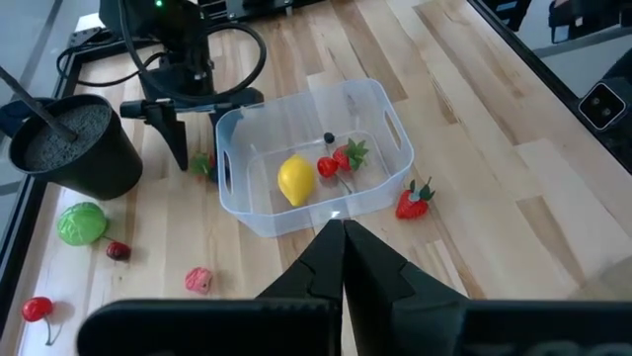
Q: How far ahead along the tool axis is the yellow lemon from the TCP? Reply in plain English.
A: About 0.241 m, forward only.
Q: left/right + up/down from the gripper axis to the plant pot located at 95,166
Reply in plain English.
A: You'd move 0.275 m left and 0.056 m down.
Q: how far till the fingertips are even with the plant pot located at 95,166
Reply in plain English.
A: Something like 0.260 m.
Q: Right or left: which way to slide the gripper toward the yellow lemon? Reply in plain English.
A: Hmm, left.
